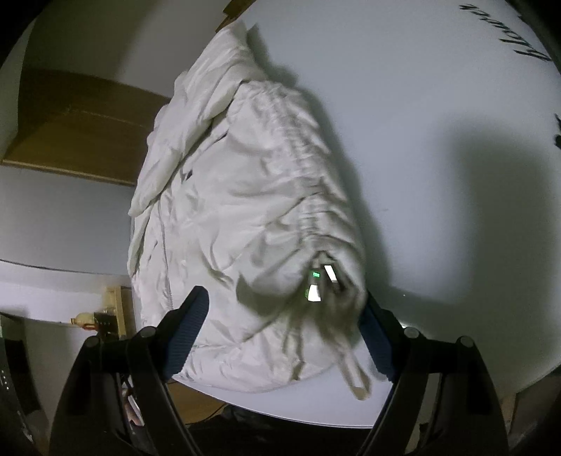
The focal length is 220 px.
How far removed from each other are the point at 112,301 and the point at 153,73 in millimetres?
1692

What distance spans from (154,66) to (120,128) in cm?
64.1

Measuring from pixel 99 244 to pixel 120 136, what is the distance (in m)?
0.761

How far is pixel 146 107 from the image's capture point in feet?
4.179

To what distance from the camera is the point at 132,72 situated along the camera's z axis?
107.9cm

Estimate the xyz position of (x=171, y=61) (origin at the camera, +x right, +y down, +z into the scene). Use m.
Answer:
(-0.848, -1.342, 1.156)

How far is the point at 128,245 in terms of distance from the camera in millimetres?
817

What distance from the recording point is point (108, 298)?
2.652 feet

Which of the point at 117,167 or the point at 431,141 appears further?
the point at 117,167

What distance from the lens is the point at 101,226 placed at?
74.3cm

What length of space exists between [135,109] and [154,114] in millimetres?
170

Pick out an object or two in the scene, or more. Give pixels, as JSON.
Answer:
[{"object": "brown cardboard box", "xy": [77, 126]}, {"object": "green glint", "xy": [316, 274]}]

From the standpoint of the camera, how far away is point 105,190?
82.6 centimetres

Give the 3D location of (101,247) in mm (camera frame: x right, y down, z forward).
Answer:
(-775, 74, 706)

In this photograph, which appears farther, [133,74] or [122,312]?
[133,74]

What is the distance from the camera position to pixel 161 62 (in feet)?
3.687

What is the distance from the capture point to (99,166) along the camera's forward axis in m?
0.835

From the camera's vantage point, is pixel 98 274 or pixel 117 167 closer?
pixel 98 274
